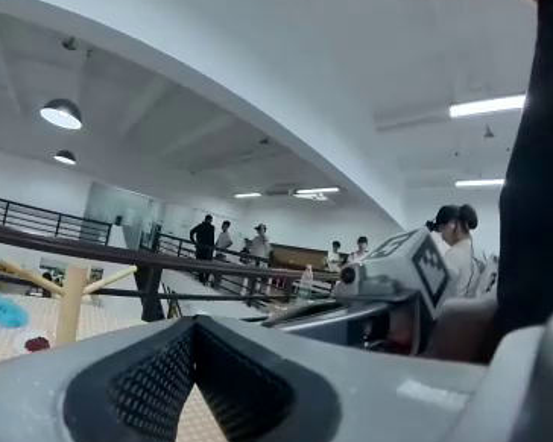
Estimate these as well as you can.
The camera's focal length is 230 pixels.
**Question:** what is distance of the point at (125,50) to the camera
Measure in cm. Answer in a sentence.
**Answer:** From the viewpoint of this photo, the point at (125,50) is 95.3 centimeters away.

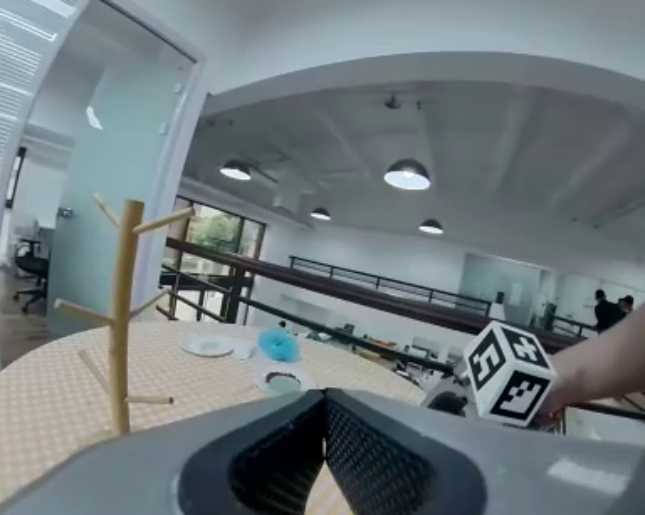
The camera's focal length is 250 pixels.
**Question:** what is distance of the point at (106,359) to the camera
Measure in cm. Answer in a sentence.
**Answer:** From the viewpoint of this photo, the point at (106,359) is 43.8 centimeters away.

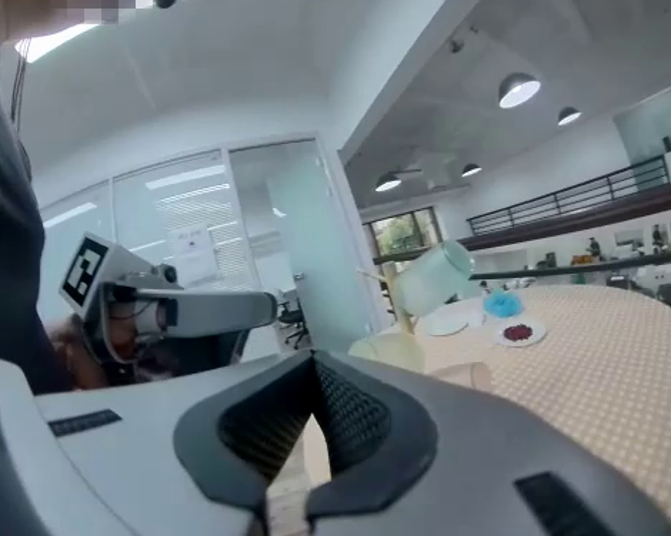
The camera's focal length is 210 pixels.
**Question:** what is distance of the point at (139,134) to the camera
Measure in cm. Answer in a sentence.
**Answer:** From the viewpoint of this photo, the point at (139,134) is 130.3 centimeters away.

